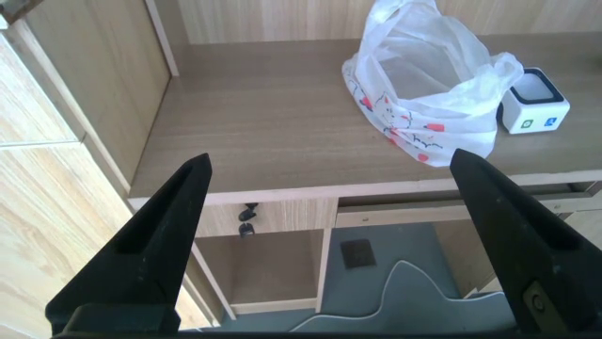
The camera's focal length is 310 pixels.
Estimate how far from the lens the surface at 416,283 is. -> The camera is 108.4 centimeters from the surface at 416,283.
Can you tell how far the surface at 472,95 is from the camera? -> About 39.0 centimeters.
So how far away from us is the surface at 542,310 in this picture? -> 7.9 centimeters from the camera.
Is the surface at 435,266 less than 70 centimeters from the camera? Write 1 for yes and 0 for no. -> 0
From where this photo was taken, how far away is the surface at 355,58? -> The camera is 58.5 centimeters from the surface at 355,58.
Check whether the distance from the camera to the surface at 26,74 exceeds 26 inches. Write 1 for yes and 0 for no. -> 0
